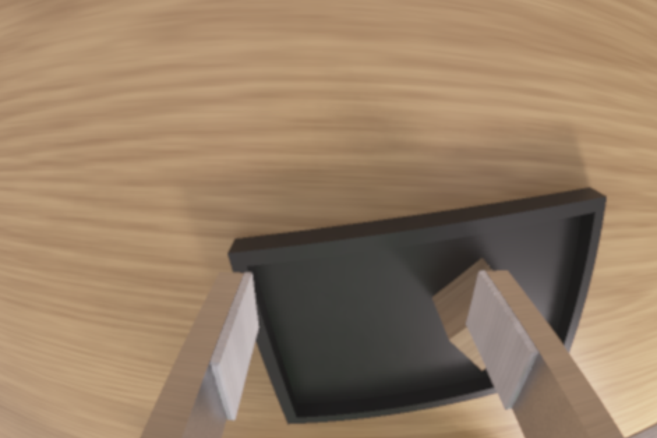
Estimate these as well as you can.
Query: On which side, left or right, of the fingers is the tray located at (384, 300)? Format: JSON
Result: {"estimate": "right"}
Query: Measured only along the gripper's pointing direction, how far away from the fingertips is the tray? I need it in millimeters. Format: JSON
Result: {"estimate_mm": 50}
